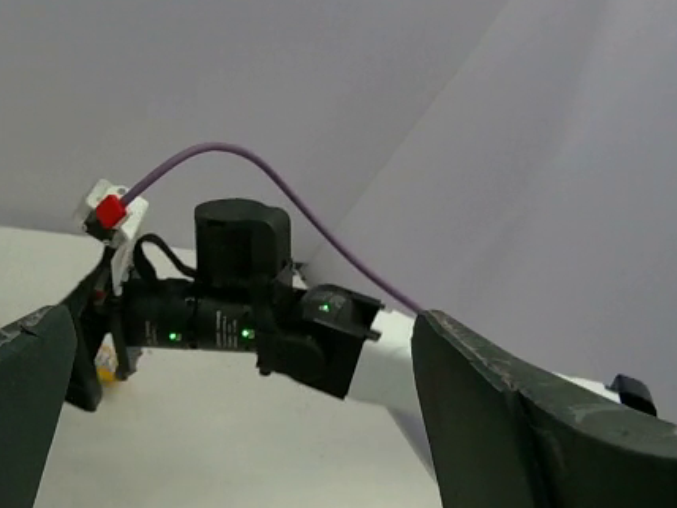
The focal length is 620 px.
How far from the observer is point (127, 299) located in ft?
1.537

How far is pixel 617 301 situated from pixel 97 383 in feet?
2.207

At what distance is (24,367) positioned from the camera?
0.115m

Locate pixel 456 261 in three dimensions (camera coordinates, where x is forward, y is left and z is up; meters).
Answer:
(1.015, -0.184, -0.012)

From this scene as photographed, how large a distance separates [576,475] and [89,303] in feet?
1.361

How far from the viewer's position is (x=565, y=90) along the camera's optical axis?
3.005 feet

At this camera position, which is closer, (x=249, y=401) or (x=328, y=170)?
(x=249, y=401)

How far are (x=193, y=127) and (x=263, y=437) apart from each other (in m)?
0.427

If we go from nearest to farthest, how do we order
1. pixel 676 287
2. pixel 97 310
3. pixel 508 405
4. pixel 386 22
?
pixel 508 405 → pixel 97 310 → pixel 676 287 → pixel 386 22

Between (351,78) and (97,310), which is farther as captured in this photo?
(351,78)

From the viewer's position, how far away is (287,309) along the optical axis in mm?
477

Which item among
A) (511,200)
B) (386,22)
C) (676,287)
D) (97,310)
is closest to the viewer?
(97,310)

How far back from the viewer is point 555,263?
90.9 cm

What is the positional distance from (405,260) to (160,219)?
1.371 feet

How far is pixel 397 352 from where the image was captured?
17.66 inches

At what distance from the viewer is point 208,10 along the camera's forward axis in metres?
0.733

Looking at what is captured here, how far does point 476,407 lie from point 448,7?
0.918 metres

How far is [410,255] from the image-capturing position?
1.074 metres

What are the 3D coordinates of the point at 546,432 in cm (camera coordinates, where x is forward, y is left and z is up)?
(8.3, -2.6, -2.3)

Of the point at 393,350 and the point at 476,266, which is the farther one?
the point at 476,266

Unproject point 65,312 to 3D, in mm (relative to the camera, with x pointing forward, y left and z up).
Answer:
(139, 64, -14)

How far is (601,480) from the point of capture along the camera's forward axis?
70 mm

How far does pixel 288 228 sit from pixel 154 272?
4.62 inches
